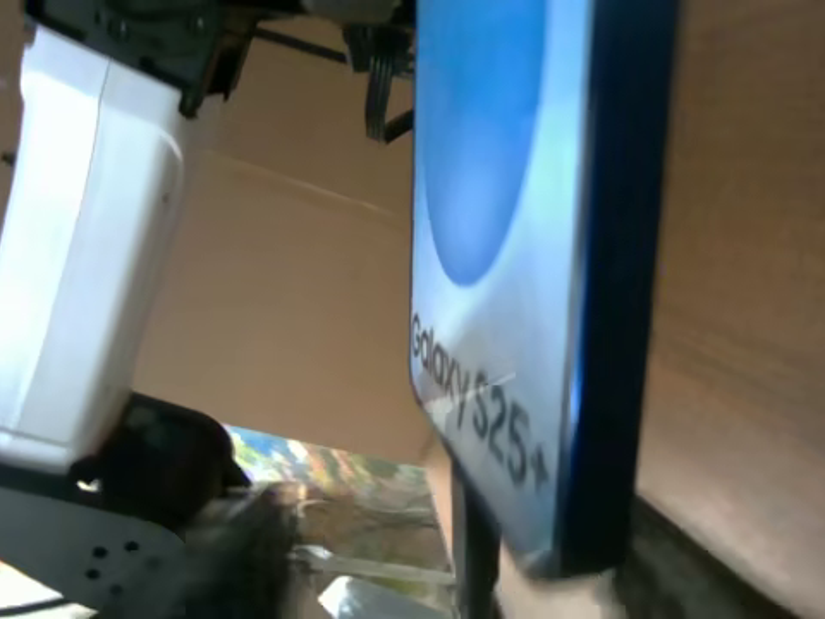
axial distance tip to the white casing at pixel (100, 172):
0.142 meters.
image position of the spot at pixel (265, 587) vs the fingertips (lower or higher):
Lower.
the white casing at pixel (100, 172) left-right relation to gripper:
Left.
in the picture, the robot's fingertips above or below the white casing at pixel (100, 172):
Below.
